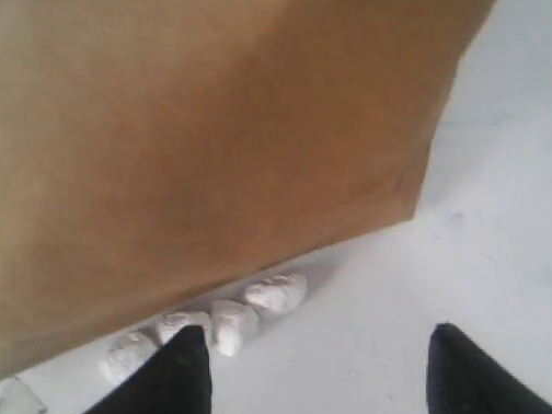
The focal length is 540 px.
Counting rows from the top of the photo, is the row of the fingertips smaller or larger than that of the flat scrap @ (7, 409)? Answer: Smaller.
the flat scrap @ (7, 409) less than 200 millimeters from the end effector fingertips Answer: Yes.
